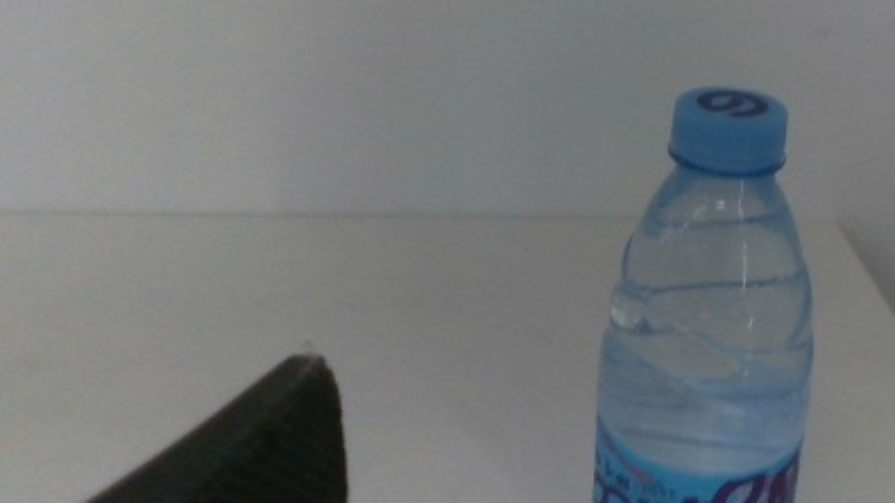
<question>If the blue cap at column 730, row 123 were shoved to the right across the picture, would it head toward the middle or the edge?</question>
<answer>the edge</answer>
<question>If every pixel's x were replaced by width minus x, which side would the blue cap at column 730, row 123 land on, right or left?</question>
<answer>left</answer>
<question>If the bottle at column 705, row 361 were knocked straight sideways toward the farther of the photo's left and right edges, which edge would it head for, right or left?</question>
<answer>left</answer>
